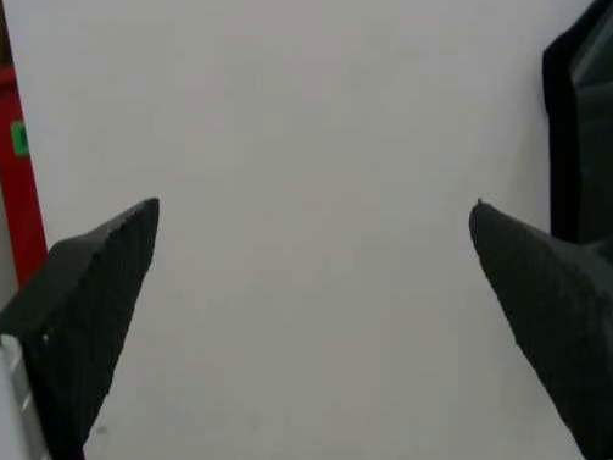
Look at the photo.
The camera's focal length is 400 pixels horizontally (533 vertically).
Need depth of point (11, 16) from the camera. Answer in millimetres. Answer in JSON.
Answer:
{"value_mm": 444}
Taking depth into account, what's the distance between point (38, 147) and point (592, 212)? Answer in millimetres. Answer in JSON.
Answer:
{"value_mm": 633}
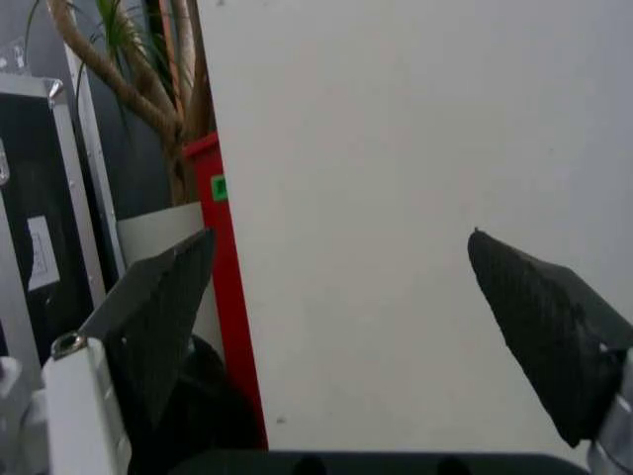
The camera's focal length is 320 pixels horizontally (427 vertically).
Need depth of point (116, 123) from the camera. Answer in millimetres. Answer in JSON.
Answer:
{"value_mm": 1080}
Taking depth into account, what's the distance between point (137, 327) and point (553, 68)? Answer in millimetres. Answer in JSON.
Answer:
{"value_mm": 449}
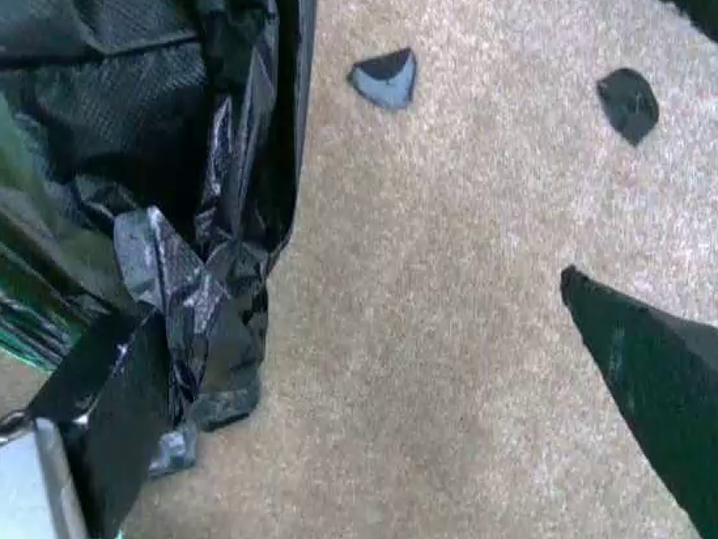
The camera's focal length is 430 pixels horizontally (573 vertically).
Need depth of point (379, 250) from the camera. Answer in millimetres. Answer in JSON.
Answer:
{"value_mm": 378}
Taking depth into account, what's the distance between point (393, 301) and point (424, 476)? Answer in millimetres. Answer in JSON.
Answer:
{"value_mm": 111}
